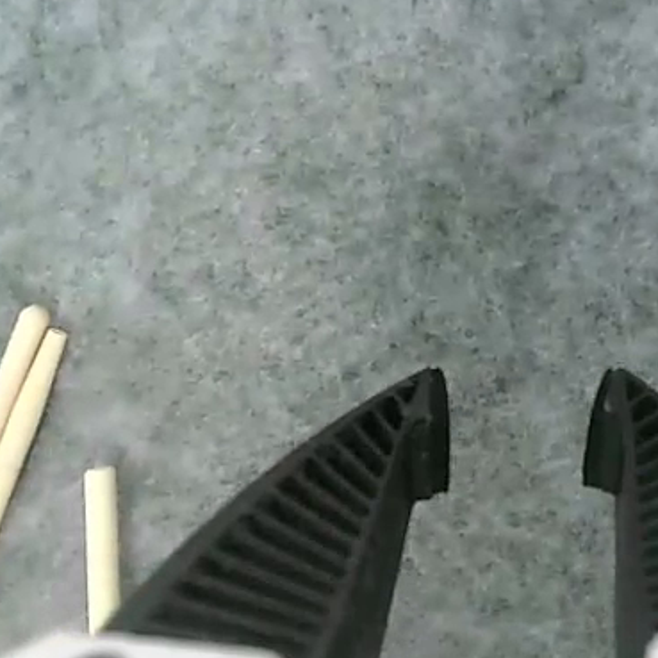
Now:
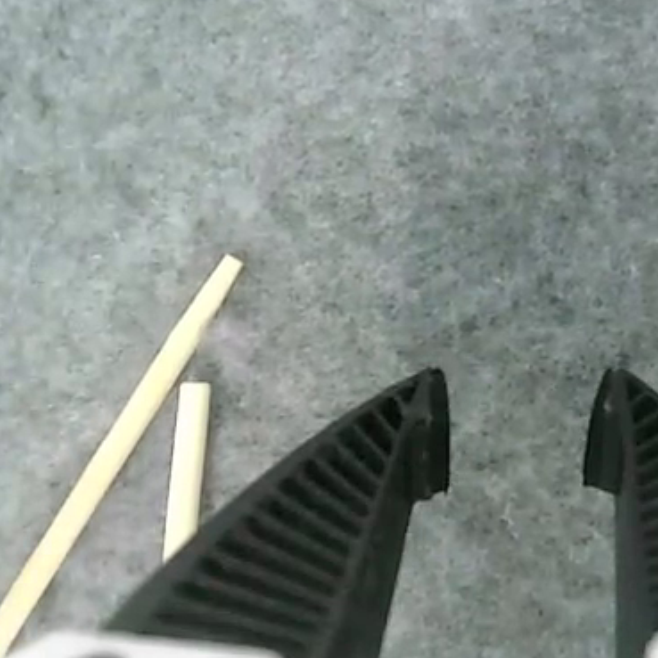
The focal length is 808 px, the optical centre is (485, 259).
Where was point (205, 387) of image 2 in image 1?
[111, 473]
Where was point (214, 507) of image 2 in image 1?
[137, 586]
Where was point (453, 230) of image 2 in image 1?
[326, 283]
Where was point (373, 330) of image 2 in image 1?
[264, 391]
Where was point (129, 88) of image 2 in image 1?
[8, 192]
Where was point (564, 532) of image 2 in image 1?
[468, 561]
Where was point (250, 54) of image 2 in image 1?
[115, 143]
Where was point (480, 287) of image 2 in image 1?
[358, 335]
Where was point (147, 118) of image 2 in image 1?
[27, 219]
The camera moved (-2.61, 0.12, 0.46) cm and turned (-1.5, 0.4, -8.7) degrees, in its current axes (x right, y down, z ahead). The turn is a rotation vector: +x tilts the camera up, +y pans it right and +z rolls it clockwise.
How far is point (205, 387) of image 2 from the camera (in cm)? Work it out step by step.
Same point in image 1: (111, 473)
Lens distortion: small
Corrected for the turn = (111, 473) rotated by (1.5, -0.4, 8.7) degrees = (80, 392)
Parallax in x = 80 − 205 = -125 px
Pixels from centre = 80 − 485 = -405 px
Depth = (focal length × move right − pixels from centre × move ahead) ÷ parallax = (808 × (-2.61) − (-405) × 0.46) ÷ (-125) = (-2108.88 − (-186.3)) ÷ (-125) = -1922.58 ÷ (-125) = 15.4 cm
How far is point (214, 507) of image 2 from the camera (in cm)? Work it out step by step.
Same point in image 1: (137, 586)
Lens distortion: small
Corrected for the turn = (137, 586) rotated by (1.5, -0.4, 8.7) degrees = (90, 507)
Parallax in x = 90 − 214 = -124 px
Pixels from centre = 90 − 485 = -395 px
Depth = (focal length × move right − pixels from centre × move ahead) ÷ parallax = (808 × (-2.61) − (-395) × 0.46) ÷ (-124) = (-2108.88 − (-181.7)) ÷ (-124) = -1927.18 ÷ (-124) = 15.5 cm
